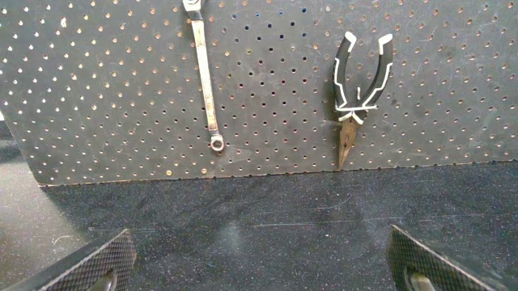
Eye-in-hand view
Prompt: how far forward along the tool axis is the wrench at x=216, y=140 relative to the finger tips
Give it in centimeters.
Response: 24.8 centimeters

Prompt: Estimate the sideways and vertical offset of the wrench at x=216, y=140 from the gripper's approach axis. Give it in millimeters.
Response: 66 millimeters left, 78 millimeters down

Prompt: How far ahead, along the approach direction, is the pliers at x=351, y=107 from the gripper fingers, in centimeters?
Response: 23.0 centimeters

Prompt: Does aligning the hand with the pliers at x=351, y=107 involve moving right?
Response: Yes

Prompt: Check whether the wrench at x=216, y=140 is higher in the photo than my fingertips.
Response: Yes

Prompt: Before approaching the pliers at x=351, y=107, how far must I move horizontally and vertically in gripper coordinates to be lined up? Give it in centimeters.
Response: 10.0 centimeters right, 2.2 centimeters down

